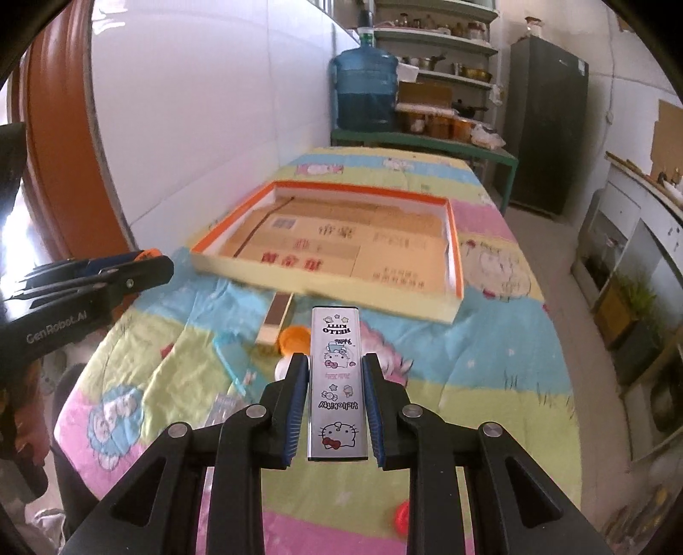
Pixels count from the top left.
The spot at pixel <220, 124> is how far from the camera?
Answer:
Around 364 mm.
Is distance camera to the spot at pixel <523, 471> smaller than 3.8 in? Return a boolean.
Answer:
true
